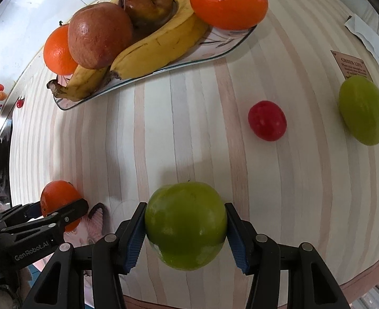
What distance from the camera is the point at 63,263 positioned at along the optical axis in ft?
0.14

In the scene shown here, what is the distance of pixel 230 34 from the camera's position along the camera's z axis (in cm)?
12.4

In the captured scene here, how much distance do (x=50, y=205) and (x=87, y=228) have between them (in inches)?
2.39

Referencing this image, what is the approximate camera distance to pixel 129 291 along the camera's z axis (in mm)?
138

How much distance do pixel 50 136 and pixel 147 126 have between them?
19.3 cm

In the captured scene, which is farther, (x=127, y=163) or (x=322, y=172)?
(x=127, y=163)

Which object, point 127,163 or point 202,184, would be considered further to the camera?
point 127,163

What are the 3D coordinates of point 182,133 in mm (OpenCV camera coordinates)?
(-6, -18, 140)

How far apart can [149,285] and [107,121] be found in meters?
0.19

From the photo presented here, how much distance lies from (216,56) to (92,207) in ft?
0.66

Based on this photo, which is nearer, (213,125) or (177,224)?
(177,224)

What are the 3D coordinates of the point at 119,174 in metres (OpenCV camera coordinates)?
(-0.069, 0.019, 0.152)

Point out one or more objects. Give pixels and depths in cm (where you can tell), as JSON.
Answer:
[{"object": "fruit plate", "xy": [223, 50], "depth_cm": 12.2}, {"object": "brown label card", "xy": [353, 66]}, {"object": "green apple", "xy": [185, 222], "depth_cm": 8.0}, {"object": "white cloth", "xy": [369, 37]}, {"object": "small red fruit", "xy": [267, 121], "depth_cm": 10.7}]

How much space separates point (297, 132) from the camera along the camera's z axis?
11.6 centimetres

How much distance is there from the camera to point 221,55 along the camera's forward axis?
0.12 metres

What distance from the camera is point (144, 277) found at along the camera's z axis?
0.443ft

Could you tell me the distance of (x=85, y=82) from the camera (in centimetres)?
12.5

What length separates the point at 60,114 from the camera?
7.56 inches
